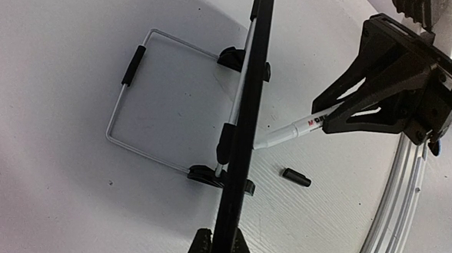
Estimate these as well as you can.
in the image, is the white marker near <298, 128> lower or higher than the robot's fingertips Higher.
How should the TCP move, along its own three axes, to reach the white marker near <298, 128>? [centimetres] Right 4.9 centimetres; up 0.3 centimetres; forward 7.8 centimetres.
